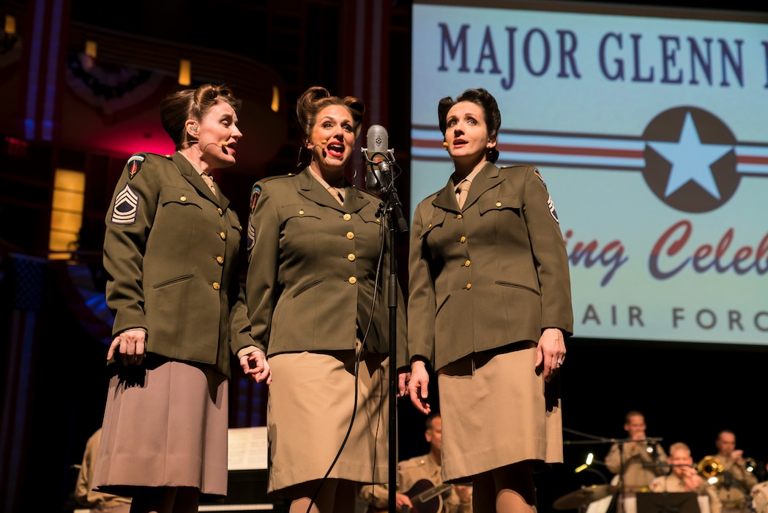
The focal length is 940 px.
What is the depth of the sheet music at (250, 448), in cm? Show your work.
Endpoints: (247, 427), (247, 470)
Actual size ≈ 20.0 cm
Apparent size = 470 − 427 = 43 px
Depth = focal length × actual size ÷ apparent size = 940 × 20.0 ÷ 43 = 437.2 cm
